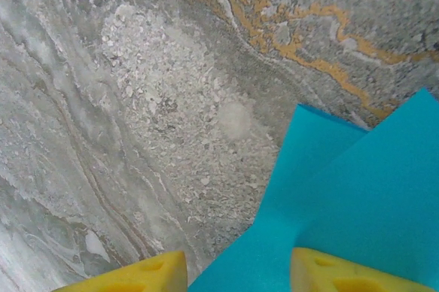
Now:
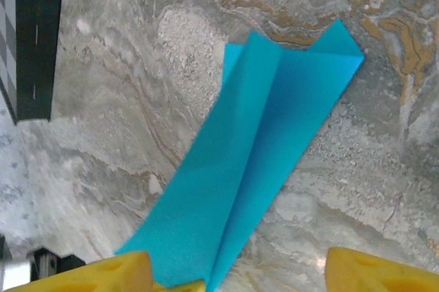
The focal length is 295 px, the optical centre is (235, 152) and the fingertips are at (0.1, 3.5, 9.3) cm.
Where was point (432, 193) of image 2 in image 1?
out of view
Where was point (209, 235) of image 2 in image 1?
out of view
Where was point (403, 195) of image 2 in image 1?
out of view
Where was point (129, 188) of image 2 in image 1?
[52, 230]
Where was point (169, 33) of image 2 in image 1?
[126, 46]
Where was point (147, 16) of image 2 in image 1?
out of view
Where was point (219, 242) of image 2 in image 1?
out of view
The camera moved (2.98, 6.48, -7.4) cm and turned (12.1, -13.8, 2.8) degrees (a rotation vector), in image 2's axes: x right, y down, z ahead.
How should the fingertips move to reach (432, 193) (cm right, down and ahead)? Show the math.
Same point in image 1: out of view, so can't triangulate
Depth by eye ≈ 10.3 cm
Right of the camera = (x − centre x) × depth ÷ focal length = (432 − 235) × 10.3 ÷ 295 = 6.9 cm
Down from the camera = (y − centre y) × depth ÷ focal length = (193 − 152) × 10.3 ÷ 295 = 1.4 cm
Offset = (right, down, depth) − fingertips = (6.9, 1.4, 10.3) − (0.1, 3.5, 9.3) = (6.8, -2.1, 1.0) cm
Between the fingers? no
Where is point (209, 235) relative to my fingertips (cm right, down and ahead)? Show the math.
Same point in image 1: out of view, so can't triangulate
Depth by eye ≈ 17.1 cm
Right of the camera = (x − centre x) × depth ÷ focal length = (209 − 235) × 17.1 ÷ 295 = -1.5 cm
Down from the camera = (y − centre y) × depth ÷ focal length = (235 − 152) × 17.1 ÷ 295 = 4.8 cm
Offset = (right, down, depth) − fingertips = (-1.5, 4.8, 17.1) − (0.1, 3.5, 9.3) = (-1.6, 1.3, 7.8) cm
Between the fingers? no
